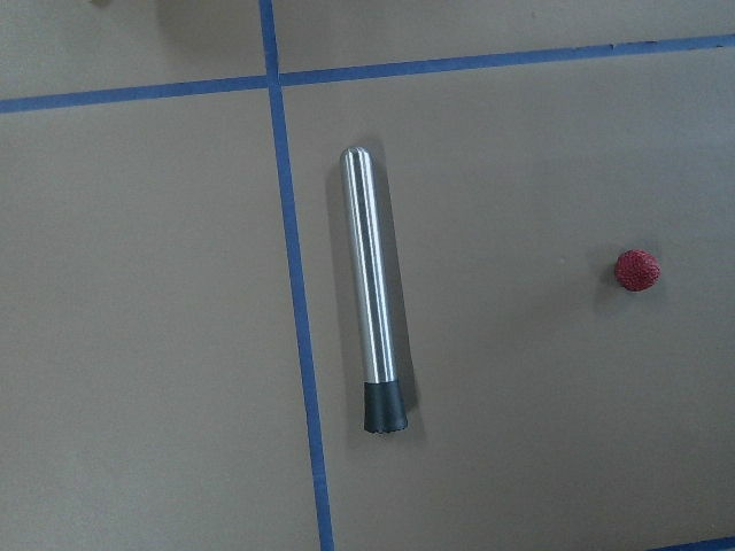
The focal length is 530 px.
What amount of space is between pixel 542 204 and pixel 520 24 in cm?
14.2

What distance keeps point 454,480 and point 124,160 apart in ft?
1.133

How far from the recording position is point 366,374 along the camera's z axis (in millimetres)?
387

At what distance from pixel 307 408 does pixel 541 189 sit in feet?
0.806

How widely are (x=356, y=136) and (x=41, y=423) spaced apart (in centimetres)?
31.5

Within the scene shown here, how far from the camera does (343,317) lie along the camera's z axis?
404 millimetres

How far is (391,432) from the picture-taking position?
1.252ft

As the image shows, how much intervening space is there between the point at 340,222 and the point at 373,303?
68 mm

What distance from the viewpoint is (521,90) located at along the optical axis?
16.34 inches

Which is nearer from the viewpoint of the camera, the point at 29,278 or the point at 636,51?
the point at 29,278

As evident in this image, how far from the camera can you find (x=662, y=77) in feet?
1.385

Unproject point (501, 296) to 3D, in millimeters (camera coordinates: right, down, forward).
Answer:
(103, 14, 412)

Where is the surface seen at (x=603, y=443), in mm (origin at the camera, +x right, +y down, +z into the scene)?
(183, 128, 414)

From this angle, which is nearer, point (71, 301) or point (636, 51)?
point (71, 301)

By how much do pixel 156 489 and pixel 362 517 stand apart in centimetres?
15.4

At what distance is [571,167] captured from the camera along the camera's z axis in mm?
416

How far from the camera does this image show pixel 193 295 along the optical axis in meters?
0.398

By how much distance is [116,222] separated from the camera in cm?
39.5

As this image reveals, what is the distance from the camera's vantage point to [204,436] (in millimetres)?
397

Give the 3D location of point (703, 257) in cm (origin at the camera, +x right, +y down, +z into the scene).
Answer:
(26.5, -1.7, 42.2)
